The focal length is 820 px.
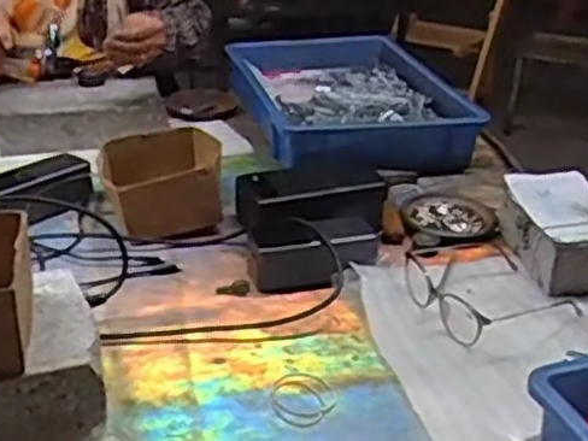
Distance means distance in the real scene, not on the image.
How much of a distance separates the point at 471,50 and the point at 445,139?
1305mm

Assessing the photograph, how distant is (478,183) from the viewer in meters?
1.011

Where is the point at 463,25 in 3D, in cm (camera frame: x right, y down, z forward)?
(45.5, -52.3, 219.8)

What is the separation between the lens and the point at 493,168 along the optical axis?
41.97 inches

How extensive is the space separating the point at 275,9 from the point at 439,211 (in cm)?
110.5

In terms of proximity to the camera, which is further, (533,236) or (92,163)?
(92,163)

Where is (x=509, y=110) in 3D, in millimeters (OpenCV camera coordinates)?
(627, -321, 2380)

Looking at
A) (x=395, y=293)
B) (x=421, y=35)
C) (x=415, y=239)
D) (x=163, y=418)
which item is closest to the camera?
(x=163, y=418)

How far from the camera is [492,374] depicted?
2.299 feet

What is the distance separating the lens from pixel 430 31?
2194 mm

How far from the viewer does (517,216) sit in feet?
2.848

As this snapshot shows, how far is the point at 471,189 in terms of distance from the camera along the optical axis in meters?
1.000

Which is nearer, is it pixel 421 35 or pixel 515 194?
pixel 515 194

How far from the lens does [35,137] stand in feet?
3.427

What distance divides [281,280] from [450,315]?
206 mm

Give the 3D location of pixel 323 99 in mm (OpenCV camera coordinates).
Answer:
(43, -176, 1194)

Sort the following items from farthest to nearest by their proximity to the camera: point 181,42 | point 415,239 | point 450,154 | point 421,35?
point 421,35 > point 181,42 > point 450,154 > point 415,239

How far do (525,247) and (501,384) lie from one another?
20.4 centimetres

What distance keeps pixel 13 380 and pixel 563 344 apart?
0.461 metres

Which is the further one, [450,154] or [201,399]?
[450,154]

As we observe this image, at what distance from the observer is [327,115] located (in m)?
1.105

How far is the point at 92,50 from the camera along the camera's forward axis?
1288 millimetres

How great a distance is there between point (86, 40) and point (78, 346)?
822 millimetres
